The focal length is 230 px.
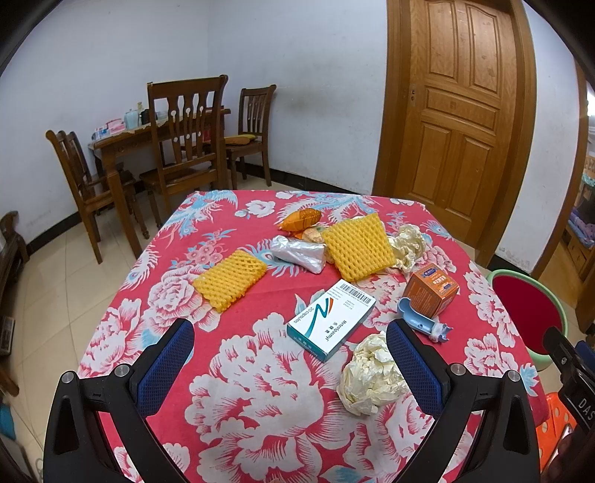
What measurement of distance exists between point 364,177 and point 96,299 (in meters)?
1.91

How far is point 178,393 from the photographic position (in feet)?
0.53

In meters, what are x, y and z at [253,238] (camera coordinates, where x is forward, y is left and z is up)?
(0.358, 0.061, 0.024)

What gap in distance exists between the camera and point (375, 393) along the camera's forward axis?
0.463 feet

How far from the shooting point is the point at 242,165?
215.1 cm

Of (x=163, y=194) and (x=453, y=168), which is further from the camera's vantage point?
(x=453, y=168)

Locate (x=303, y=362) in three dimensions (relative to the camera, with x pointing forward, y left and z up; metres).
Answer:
(0.199, -0.011, -0.101)

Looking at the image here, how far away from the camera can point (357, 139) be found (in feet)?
4.68

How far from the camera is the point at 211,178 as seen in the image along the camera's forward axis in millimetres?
1180

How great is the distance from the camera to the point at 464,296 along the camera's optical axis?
0.26m

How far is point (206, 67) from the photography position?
1.88 metres

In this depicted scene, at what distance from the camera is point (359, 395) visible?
146 millimetres

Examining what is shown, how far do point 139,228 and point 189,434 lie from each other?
1.74 m

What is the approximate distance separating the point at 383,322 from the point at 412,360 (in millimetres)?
169

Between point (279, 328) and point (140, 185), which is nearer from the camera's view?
point (279, 328)

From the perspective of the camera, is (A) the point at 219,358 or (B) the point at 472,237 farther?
(B) the point at 472,237

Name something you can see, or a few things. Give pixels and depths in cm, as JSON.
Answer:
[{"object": "crumpled paper ball", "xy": [370, 375], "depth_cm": 14.8}, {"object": "orange carton", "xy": [431, 290], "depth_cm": 21.2}, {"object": "closed wooden door", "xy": [454, 112], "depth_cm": 101.2}, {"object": "side table", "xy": [114, 146], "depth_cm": 77.3}, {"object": "red floral table", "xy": [260, 409], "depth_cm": 16.0}, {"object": "orange wrapper", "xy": [301, 219], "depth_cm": 32.8}]

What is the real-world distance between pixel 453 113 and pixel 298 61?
47.51 inches
